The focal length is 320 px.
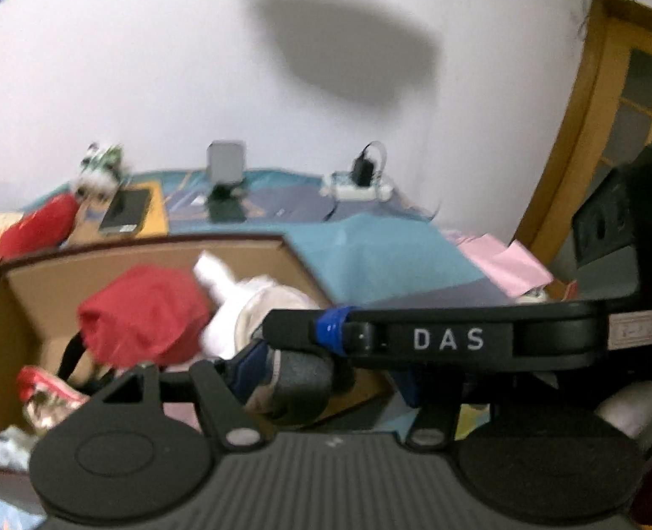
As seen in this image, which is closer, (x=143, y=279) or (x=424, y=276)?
(x=143, y=279)

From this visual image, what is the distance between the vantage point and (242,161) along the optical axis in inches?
20.97

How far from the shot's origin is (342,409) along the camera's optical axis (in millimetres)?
168

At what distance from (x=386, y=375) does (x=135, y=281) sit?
19.7 cm

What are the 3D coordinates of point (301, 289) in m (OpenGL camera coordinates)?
(-0.022, -0.022, -0.283)

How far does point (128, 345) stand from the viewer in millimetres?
189

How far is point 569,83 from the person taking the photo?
864mm

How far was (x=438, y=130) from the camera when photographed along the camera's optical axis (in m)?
0.789

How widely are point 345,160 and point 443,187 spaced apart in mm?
380

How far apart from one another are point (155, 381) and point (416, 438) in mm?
73

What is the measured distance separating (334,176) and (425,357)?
26.47 inches

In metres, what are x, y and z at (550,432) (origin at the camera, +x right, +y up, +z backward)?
(0.049, -0.037, -0.048)

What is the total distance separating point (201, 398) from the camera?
0.237 ft

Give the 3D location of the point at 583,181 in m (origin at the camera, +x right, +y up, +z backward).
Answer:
(1.174, 0.391, -1.042)

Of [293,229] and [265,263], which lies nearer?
[265,263]

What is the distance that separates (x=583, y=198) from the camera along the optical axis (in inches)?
41.77

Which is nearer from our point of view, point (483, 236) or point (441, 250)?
point (441, 250)

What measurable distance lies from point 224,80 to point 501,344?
630 mm

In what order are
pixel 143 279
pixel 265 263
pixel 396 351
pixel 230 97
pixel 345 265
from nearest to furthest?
pixel 396 351
pixel 143 279
pixel 265 263
pixel 345 265
pixel 230 97

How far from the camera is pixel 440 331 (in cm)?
7.8

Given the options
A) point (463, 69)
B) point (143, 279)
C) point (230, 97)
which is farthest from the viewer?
point (463, 69)

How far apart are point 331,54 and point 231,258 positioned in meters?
0.516

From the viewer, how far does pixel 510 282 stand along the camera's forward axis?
657mm
